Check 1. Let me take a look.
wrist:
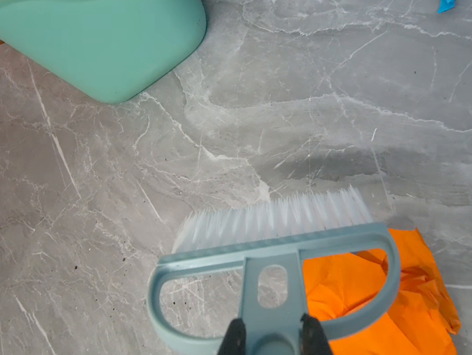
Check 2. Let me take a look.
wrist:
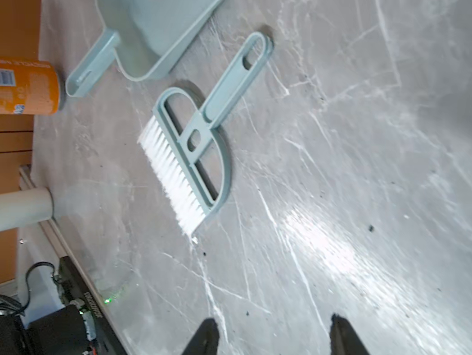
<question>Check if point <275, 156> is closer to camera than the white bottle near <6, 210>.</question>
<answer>yes</answer>
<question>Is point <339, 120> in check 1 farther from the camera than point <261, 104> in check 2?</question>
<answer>yes</answer>
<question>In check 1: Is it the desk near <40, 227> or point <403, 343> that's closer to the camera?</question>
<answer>point <403, 343></answer>
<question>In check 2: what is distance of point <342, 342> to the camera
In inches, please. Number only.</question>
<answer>3.2</answer>
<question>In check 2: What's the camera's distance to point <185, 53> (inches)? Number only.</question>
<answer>10.2</answer>
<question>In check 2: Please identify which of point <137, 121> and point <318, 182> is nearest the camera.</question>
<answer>point <318, 182></answer>
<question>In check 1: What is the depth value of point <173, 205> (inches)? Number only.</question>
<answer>12.4</answer>
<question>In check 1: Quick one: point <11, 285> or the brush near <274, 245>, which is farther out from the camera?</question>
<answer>point <11, 285></answer>
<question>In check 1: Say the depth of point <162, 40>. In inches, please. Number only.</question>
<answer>13.9</answer>
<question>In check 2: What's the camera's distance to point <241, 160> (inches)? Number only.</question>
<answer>9.1</answer>
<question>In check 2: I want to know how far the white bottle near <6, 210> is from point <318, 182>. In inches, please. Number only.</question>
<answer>19.1</answer>
